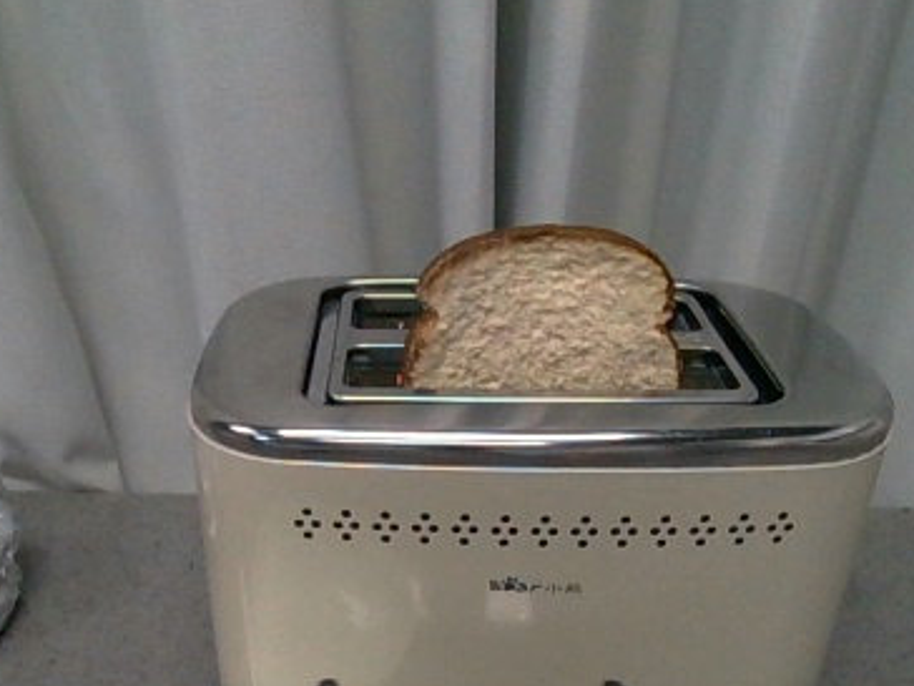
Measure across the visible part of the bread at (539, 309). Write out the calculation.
True span ≈ 8.5 cm
Edges: (423, 307), (672, 313)
Span in pixels = √((672 - 423)² + (313 - 307)²) = 249 px
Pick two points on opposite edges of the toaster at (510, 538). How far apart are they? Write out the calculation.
True span ≈ 22.9 cm
Edges: (203, 536), (858, 542)
Span in pixels = √((858 - 203)² + (542 - 536)²) = 655 px
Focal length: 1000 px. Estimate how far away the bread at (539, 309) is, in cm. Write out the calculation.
Depth = focal length · true span / span in pixels = 1000 · 8.5 / 249 = 34.1 cm
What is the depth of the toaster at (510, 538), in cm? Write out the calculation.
Depth = focal length · true span / span in pixels = 1000 · 22.9 / 655 = 35.0 cm
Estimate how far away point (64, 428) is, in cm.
60.5
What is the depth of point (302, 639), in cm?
36.7
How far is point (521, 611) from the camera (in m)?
0.350
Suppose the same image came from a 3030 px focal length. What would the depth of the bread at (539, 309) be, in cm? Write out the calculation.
Depth = focal length · true span / span in pixels = 3030 · 8.5 / 249 = 103.4 cm
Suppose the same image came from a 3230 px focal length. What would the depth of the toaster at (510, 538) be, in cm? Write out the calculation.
Depth = focal length · true span / span in pixels = 3230 · 22.9 / 655 = 112.9 cm
